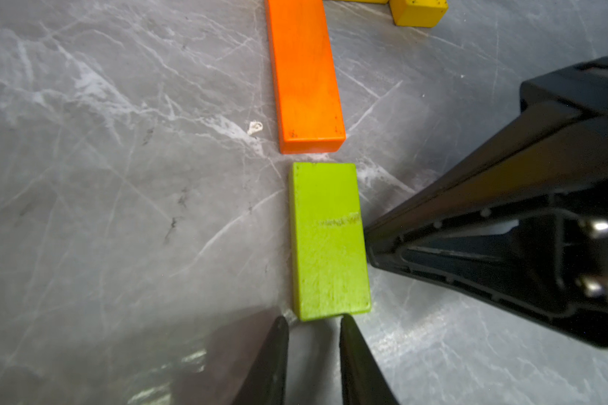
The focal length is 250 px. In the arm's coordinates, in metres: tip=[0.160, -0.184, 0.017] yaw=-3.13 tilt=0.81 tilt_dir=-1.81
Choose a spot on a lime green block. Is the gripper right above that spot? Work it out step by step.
Lime green block: pixel (332, 288)
Spot straight below the gripper: (312, 325)
Offset right in the image: about 0.005 m
Offset up in the image: about 0.014 m
Image right, in the arm's axes = (cos(yaw), sin(yaw)) = (cos(-3.13), sin(-3.13)) = (-1.000, -0.012)
Image up, in the arm's axes = (-sin(yaw), cos(yaw)) = (0.012, -1.000)
Move = offset right * image right + offset up * image up = 0.005 * (-1.000, -0.012) + 0.014 * (0.012, -1.000) = (-0.005, -0.014) m
Goal = tip + move = (0.160, -0.184) + (-0.005, -0.014) = (0.155, -0.198) m
Length of the move = sqrt((-0.005)^2 + (-0.014)^2) = 0.015 m
Lined up (within 0.02 m)? 0.015 < 0.02, so yes
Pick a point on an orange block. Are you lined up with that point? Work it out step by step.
Orange block: pixel (310, 115)
Spot straight below the gripper: (312, 325)
Offset right in the image: about -0.005 m
Offset up in the image: about 0.082 m
Image right, in the arm's axes = (cos(yaw), sin(yaw)) = (cos(-3.13), sin(-3.13)) = (-1.000, -0.012)
Image up, in the arm's axes = (-sin(yaw), cos(yaw)) = (0.012, -1.000)
Move = offset right * image right + offset up * image up = -0.005 * (-1.000, -0.012) + 0.082 * (0.012, -1.000) = (0.006, -0.082) m
Goal = tip + move = (0.160, -0.184) + (0.006, -0.082) = (0.166, -0.266) m
Length of the move = sqrt(0.006^2 + (-0.082)^2) = 0.082 m
Lined up (within 0.02 m)? 0.082 >= 0.02, so no
